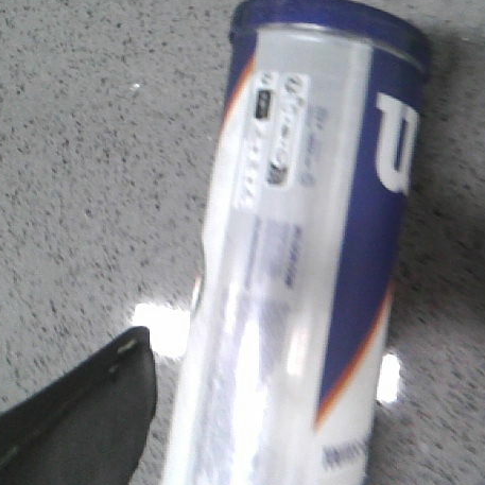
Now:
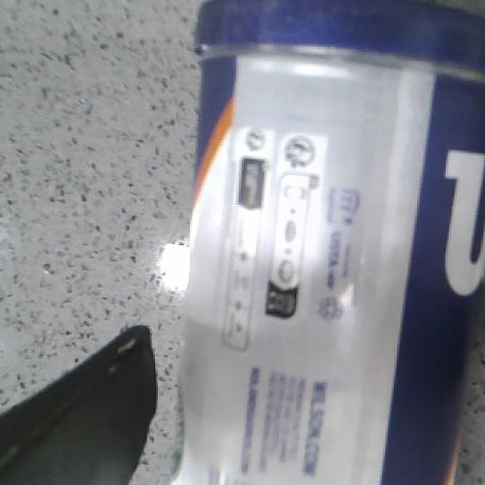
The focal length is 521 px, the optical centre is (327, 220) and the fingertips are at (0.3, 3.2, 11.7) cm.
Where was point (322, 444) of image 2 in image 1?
[298, 266]
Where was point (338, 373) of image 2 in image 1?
[310, 220]
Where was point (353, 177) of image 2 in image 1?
[324, 101]
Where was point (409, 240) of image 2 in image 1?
[355, 141]
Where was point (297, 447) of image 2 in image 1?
[280, 266]
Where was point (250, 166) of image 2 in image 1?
[263, 94]
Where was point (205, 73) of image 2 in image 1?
[235, 45]
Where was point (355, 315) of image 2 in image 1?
[322, 184]
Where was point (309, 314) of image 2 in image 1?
[294, 183]
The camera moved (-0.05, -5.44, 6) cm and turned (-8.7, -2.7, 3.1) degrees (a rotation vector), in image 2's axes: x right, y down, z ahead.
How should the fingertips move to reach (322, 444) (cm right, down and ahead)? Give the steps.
Match in image 1: (298, 266)
Lens distortion: small
Without the rotation = (298, 266) rotated by (8.7, 2.7, -3.1) degrees = (323, 188)
Parallax in y = 188 - 444 = -256 px
Pixels from centre = 188 - 220 = -32 px
Depth = (focal length * move down - pixels from centre * move ahead) / parallax = (521 * (-5.44) - (-32) * 6) / (-256) = (-2834.24 - (-192)) / (-256) = -2642.24 / (-256) = 10.3 cm
Right of the camera = (x - centre x) * depth / focal length = (322 - 327) * 10.3 / 521 = -0.1 cm
Down from the camera = (y - centre y) * depth / focal length = (444 - 220) * 10.3 / 521 = 4.4 cm
Offset = (right, down, depth) - fingertips = (-0.1, 4.4, 10.3) - (0.3, 3.2, 11.7) = (-0.4, 1.2, -1.4) cm
Would closing now pinch that exact spot? yes
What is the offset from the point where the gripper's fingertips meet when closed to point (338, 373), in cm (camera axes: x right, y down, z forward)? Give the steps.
Match in image 1: (310, 220)
Lens distortion: small
Without the rotation = (310, 220) rotated by (8.7, 2.7, -3.1) degrees = (332, 141)
Parallax in y = 141 - 373 = -232 px
Pixels from centre = 141 - 220 = -79 px
Depth = (focal length * move down - pixels from centre * move ahead) / parallax = (521 * (-5.44) - (-79) * 6) / (-232) = (-2834.24 - (-474)) / (-232) = -2360.24 / (-232) = 10.2 cm
Right of the camera = (x - centre x) * depth / focal length = (338 - 327) * 10.2 / 521 = 0.2 cm
Down from the camera = (y - centre y) * depth / focal length = (373 - 220) * 10.2 / 521 = 3.0 cm
Offset = (right, down, depth) - fingertips = (0.2, 3.0, 10.2) - (0.3, 3.2, 11.7) = (-0.1, -0.2, -1.5) cm
Would closing now pinch that exact spot? yes
